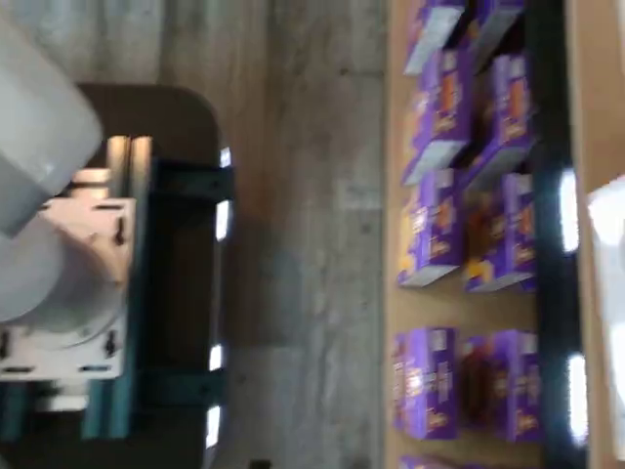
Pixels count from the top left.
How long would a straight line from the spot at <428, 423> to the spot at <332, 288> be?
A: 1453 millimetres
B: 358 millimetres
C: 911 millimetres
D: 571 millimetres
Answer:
B
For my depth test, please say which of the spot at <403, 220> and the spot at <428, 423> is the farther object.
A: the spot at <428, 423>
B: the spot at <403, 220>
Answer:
B
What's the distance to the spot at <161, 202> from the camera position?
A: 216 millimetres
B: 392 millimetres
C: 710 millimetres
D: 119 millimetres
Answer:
C
